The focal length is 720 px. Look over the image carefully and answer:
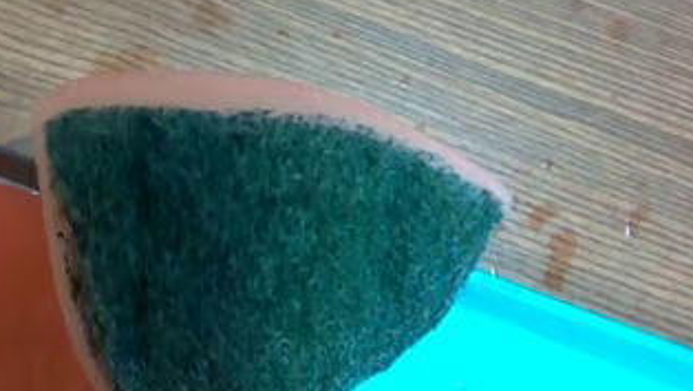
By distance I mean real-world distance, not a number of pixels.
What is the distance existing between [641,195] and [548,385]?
96mm

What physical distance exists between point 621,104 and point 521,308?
0.107 m

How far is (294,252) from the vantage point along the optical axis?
7.8 cm

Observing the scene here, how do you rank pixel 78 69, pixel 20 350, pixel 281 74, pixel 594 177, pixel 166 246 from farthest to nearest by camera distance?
pixel 594 177
pixel 281 74
pixel 78 69
pixel 20 350
pixel 166 246

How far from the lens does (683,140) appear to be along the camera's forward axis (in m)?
0.357

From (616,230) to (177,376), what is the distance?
0.984 ft

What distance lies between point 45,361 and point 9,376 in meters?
0.015

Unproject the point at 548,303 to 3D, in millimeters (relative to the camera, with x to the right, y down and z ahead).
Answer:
(82, 46, 312)

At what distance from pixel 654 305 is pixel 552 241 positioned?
0.180ft

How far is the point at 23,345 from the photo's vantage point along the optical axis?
0.865ft

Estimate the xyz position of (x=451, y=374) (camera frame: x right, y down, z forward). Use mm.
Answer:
(43, 76, 309)

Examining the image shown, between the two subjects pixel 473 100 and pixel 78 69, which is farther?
pixel 473 100

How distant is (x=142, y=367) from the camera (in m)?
0.075

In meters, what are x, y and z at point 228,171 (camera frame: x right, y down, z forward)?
(-0.013, -0.003, 0.078)

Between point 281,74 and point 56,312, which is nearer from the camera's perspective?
point 56,312

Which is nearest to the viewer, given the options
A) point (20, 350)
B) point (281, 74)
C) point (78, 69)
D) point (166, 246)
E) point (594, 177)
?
point (166, 246)

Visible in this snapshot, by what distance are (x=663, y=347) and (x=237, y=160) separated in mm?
301

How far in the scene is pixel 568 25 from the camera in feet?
1.148

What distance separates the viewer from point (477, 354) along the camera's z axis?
31.2cm

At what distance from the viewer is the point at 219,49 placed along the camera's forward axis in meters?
0.306

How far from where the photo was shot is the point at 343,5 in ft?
1.061

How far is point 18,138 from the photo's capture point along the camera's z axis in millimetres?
279
